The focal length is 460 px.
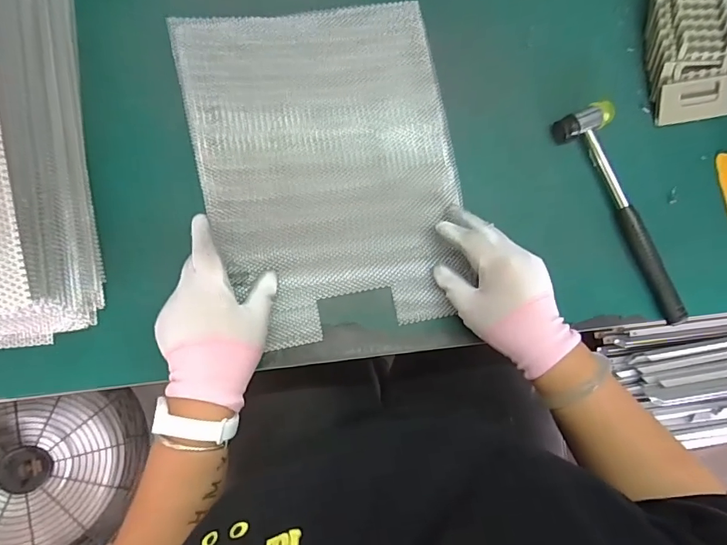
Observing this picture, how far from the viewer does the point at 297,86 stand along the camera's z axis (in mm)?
483

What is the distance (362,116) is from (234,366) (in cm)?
28.2

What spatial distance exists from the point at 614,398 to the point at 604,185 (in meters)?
0.226

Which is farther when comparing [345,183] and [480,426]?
[345,183]

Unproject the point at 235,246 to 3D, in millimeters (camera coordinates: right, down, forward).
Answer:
(-120, -23, 443)

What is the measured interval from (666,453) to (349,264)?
1.087 ft

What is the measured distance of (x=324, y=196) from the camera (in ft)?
1.560

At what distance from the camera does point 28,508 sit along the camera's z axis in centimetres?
79.8

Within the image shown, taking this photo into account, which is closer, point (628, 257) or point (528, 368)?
point (528, 368)

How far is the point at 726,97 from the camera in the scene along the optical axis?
50.2 centimetres

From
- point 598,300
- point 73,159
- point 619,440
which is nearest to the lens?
point 619,440

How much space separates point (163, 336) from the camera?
393 millimetres

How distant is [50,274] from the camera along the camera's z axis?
0.384 m

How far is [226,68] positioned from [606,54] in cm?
40.9

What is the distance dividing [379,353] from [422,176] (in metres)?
0.185

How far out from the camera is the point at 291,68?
0.483 metres

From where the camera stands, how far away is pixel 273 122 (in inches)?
18.57

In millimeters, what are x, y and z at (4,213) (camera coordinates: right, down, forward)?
(-263, -41, 352)

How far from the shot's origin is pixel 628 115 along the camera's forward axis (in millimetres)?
525

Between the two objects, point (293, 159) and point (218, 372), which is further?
point (293, 159)

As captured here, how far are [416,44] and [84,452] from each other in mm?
912

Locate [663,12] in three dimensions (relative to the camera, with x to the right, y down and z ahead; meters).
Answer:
(0.312, -0.267, 0.495)

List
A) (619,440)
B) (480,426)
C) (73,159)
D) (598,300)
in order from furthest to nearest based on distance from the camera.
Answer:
(598,300) → (73,159) → (619,440) → (480,426)
